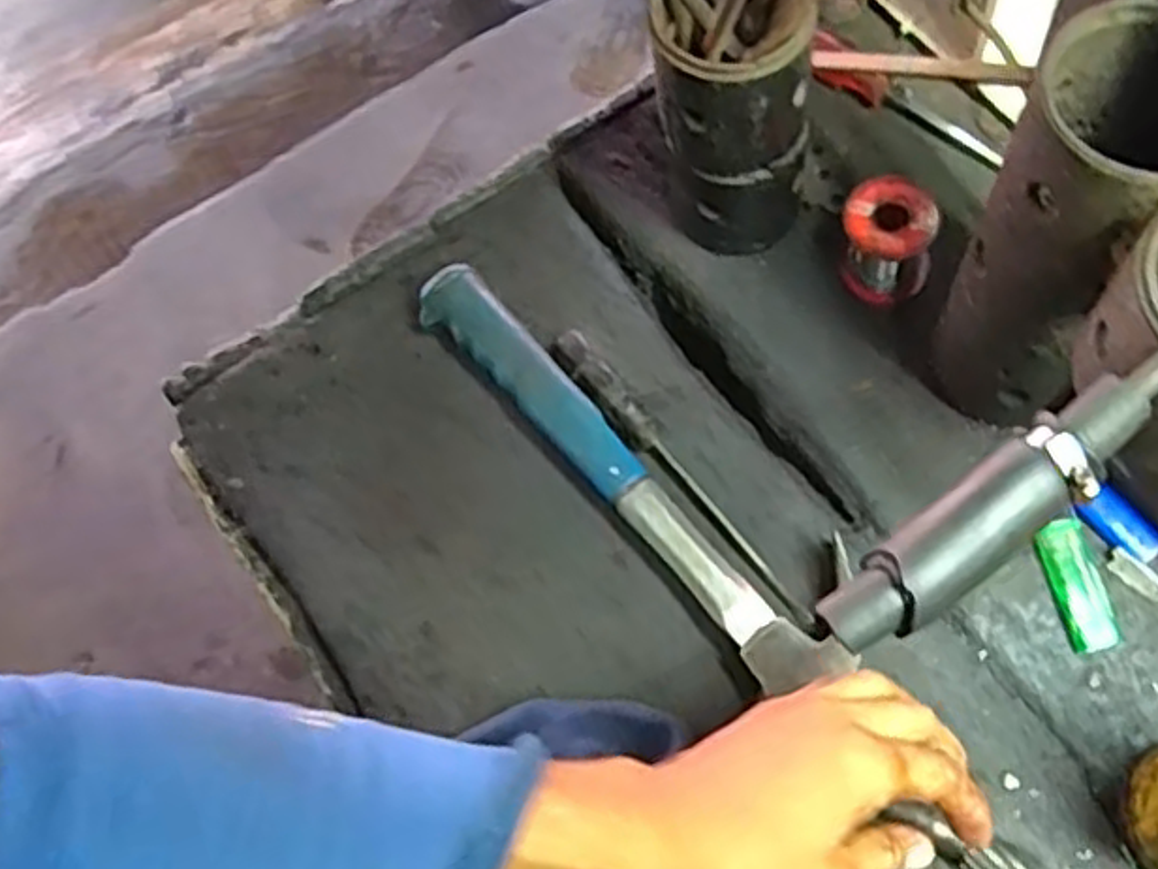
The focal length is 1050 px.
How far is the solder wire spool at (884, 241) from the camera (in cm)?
61.8
